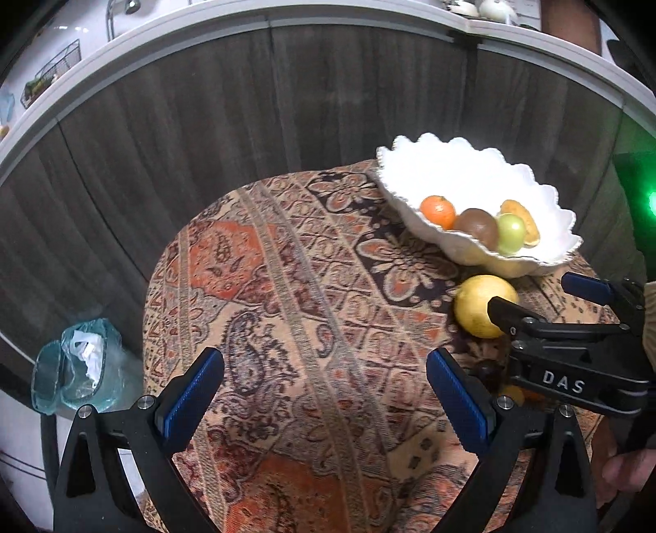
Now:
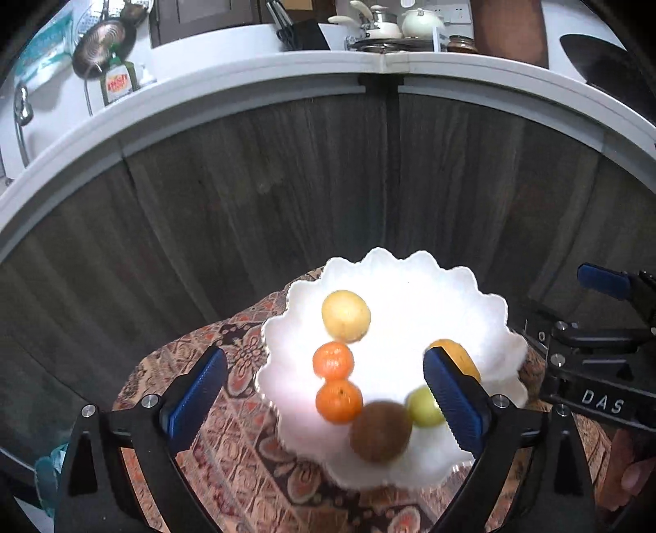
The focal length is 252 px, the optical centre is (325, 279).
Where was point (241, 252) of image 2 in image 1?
[341, 129]
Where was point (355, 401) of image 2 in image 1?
[451, 212]
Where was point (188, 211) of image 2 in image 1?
[310, 81]
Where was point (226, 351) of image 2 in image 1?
[324, 185]
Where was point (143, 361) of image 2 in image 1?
[230, 193]
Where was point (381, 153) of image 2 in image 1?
[459, 91]
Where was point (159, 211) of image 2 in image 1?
[287, 73]
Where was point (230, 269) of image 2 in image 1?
[328, 141]
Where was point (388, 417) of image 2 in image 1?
[484, 213]
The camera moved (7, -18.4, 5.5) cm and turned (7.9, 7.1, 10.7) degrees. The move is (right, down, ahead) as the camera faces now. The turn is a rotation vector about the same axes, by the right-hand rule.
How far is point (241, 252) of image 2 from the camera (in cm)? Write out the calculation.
Same point in image 1: (341, 129)
Lens distortion: too large to triangulate
Depth ≈ 41.1 cm
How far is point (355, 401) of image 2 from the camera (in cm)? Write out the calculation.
Same point in image 1: (451, 212)
Lens distortion: too large to triangulate
Depth ≈ 22.1 cm
